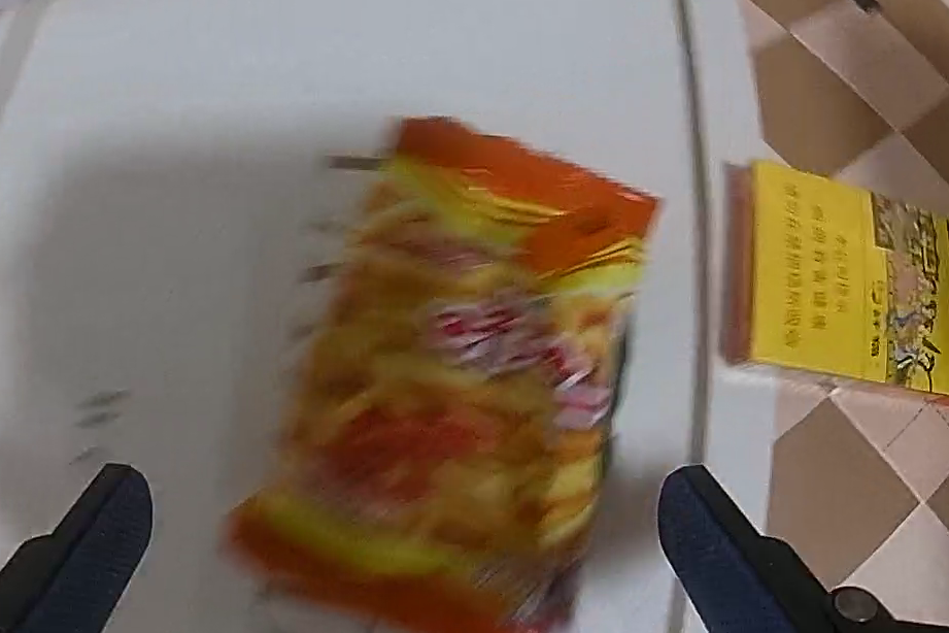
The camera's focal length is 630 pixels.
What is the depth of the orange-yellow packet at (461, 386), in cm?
12.0
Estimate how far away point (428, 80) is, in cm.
16.0
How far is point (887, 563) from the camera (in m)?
0.117
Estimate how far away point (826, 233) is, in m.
0.130
